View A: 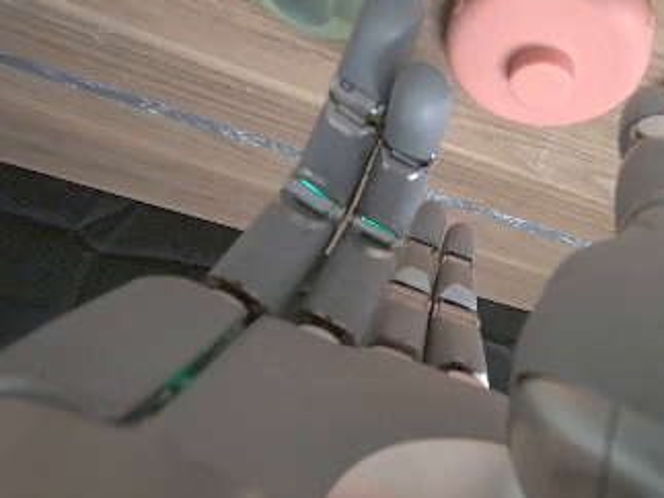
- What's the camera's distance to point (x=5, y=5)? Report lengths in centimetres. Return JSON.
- {"result_cm": 29.3}
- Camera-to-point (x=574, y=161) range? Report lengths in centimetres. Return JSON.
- {"result_cm": 25.3}
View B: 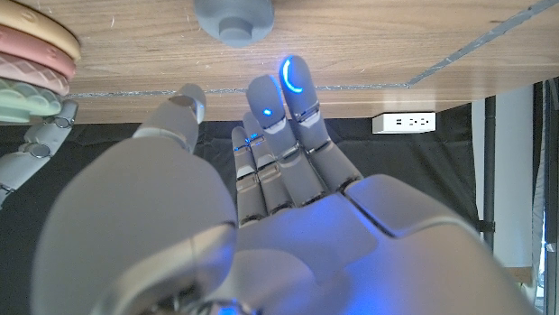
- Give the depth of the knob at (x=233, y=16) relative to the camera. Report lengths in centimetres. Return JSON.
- {"result_cm": 14.6}
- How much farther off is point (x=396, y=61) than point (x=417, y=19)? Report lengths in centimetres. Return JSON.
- {"result_cm": 8.0}
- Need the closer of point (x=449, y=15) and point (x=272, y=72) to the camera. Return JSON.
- {"result": "point (x=449, y=15)"}
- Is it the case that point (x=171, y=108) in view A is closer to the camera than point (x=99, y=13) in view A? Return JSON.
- {"result": false}
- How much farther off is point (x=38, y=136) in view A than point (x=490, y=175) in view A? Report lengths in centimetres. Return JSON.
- {"result_cm": 17.5}
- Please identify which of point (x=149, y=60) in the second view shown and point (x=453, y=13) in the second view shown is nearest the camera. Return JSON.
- {"result": "point (x=453, y=13) in the second view shown"}
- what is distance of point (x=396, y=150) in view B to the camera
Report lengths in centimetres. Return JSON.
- {"result_cm": 60.8}
